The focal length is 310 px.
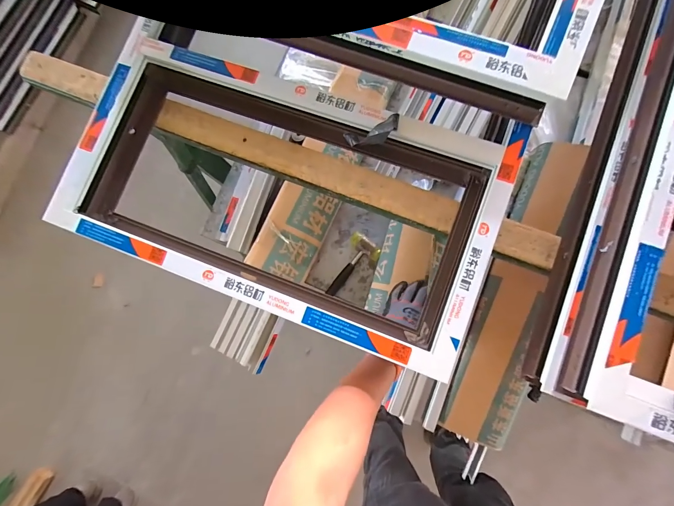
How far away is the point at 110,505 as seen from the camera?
1165 mm

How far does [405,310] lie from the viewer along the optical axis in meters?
0.544

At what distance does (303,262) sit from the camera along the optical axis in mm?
665

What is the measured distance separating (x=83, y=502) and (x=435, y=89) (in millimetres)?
1841

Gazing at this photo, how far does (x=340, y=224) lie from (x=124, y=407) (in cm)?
139.2

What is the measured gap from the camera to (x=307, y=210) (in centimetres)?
67.1

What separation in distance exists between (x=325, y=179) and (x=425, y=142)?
0.169 m

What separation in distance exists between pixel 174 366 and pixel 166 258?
1.147 metres

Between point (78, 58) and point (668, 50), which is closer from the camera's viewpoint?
point (668, 50)

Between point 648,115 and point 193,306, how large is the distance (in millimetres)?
1456

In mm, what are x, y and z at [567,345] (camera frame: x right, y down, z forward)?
(296, 118, 402)

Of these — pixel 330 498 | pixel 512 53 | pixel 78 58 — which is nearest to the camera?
pixel 330 498

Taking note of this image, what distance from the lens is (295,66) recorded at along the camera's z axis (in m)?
0.777

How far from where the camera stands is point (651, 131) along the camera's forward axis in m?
0.399

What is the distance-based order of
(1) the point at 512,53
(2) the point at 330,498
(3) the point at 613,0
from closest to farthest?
1. (2) the point at 330,498
2. (1) the point at 512,53
3. (3) the point at 613,0

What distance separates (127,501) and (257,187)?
1.493 meters

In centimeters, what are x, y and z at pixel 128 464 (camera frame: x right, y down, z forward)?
(-89.9, 90.9, 134.6)

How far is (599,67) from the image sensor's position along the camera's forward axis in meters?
0.684

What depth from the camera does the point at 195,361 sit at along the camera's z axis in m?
1.386

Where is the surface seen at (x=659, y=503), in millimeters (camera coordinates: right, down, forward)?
(1217, 944, 1181)

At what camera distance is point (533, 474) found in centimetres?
128.9

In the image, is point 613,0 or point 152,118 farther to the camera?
point 613,0

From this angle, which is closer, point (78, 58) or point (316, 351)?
point (316, 351)
